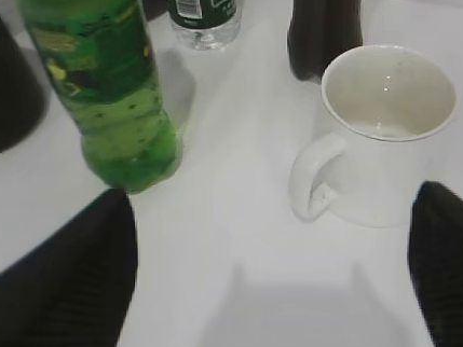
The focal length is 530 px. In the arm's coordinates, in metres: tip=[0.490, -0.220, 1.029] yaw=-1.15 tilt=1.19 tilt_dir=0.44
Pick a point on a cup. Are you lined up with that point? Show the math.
Cup: at (387, 97)
Going straight down, the gripper lands: below the picture
Error right in the picture ≈ 0.069 m
Error up in the picture ≈ 0.172 m
Picture right, in the arm's axes = (cos(yaw), sin(yaw)) = (cos(-1.15), sin(-1.15)) = (0.408, -0.913)
Picture up, in the arm's axes = (-sin(yaw), cos(yaw)) = (0.913, 0.408)
Move = error right × picture right + error up × picture up = 0.069 × (0.408, -0.913) + 0.172 × (0.913, 0.408) = (0.185, 0.007) m
Goal = tip + move = (0.490, -0.220) + (0.185, 0.007) = (0.675, -0.213) m
Length of the move = √(0.185² + 0.007²) = 0.185 m
Lined up (within 0.02 m)? 0.185 ≥ 0.02, so no
